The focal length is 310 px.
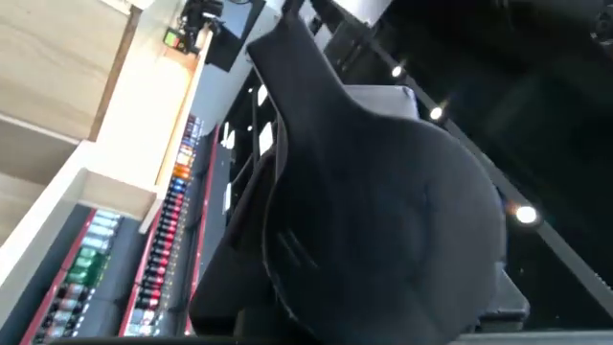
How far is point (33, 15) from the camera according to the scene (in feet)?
1.714
